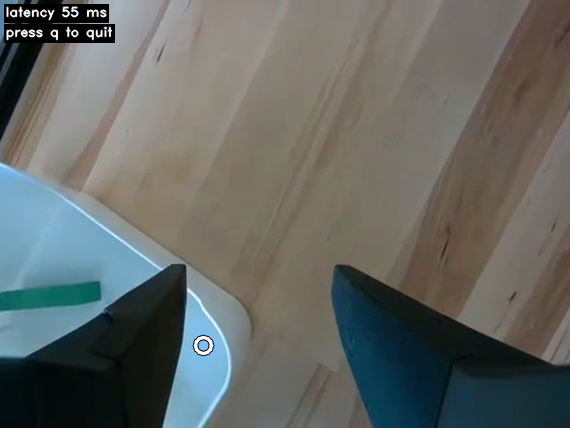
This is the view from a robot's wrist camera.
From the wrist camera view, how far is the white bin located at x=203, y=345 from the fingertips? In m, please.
0.166
